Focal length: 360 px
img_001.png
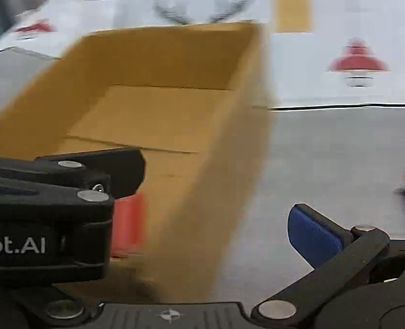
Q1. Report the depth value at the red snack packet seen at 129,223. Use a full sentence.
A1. From the viewpoint of this photo, the red snack packet seen at 129,223 is 36.3 cm away.

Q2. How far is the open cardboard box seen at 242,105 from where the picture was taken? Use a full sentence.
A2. The open cardboard box seen at 242,105 appears at a camera distance of 35.0 cm.

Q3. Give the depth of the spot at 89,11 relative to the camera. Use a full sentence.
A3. The depth at the spot at 89,11 is 58.6 cm.

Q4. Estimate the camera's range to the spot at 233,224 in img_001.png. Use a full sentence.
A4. The spot at 233,224 in img_001.png has a depth from the camera of 36.3 cm.

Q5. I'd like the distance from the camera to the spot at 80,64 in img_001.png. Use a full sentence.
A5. The distance from the camera to the spot at 80,64 in img_001.png comes out to 52.2 cm.

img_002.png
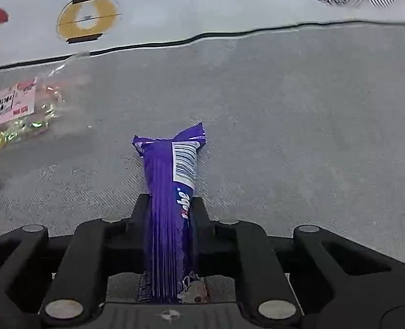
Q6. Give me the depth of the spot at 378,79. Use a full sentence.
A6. Looking through the camera, the spot at 378,79 is about 22.7 cm away.

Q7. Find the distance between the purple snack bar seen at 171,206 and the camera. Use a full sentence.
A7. Seen from the camera, the purple snack bar seen at 171,206 lies at a depth of 13.5 cm.

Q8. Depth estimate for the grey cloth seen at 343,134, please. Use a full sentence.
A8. The distance between the lens and the grey cloth seen at 343,134 is 20.4 cm.

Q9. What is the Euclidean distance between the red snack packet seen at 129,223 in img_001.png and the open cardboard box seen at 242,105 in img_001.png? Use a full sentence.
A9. The vector from the red snack packet seen at 129,223 in img_001.png to the open cardboard box seen at 242,105 in img_001.png has a length of 16.5 cm.

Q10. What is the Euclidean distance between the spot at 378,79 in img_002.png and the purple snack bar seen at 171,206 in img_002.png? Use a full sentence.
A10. The distance from the spot at 378,79 in img_002.png to the purple snack bar seen at 171,206 in img_002.png is 17.9 cm.

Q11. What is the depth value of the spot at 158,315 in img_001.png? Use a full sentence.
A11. Measured from the camera, the spot at 158,315 in img_001.png is 6.0 cm away.

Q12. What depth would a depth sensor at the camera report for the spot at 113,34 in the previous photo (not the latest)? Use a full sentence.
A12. The distance between the lens and the spot at 113,34 in the previous photo (not the latest) is 51.3 cm.

